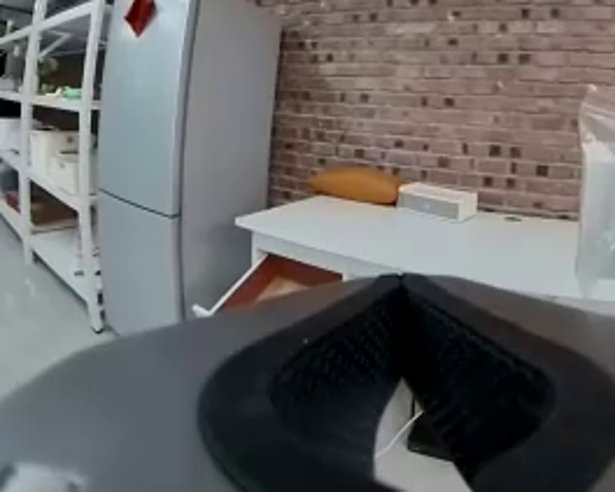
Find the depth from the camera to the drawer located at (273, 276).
120.0 centimeters

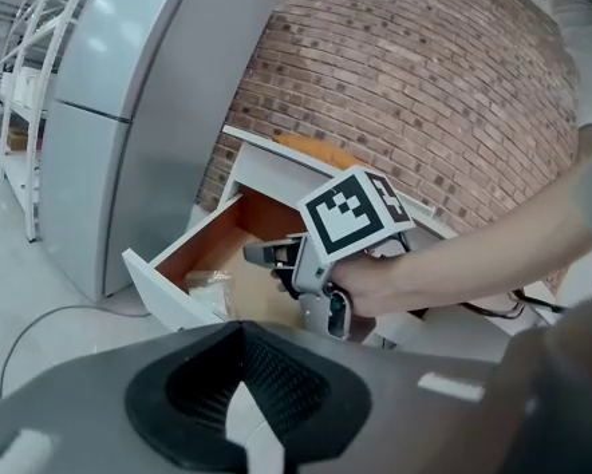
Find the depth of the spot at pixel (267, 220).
46.1 centimeters

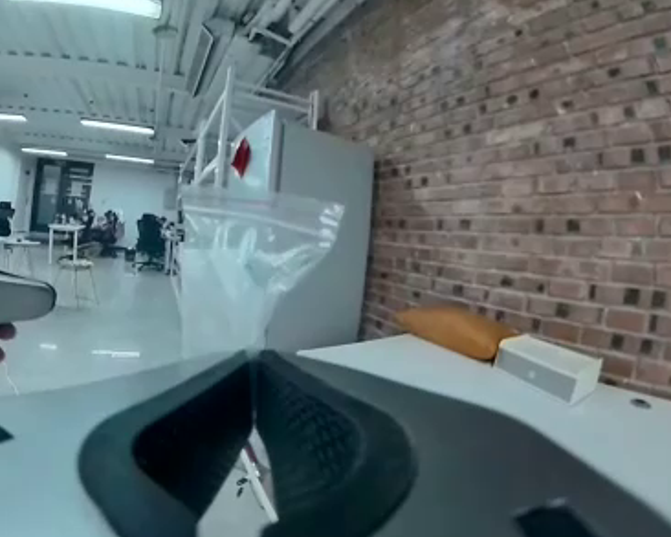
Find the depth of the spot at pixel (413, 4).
103.0 centimeters

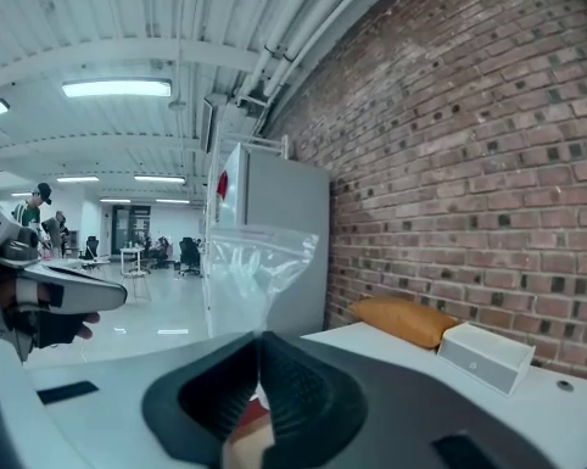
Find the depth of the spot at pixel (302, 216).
95.9 centimeters

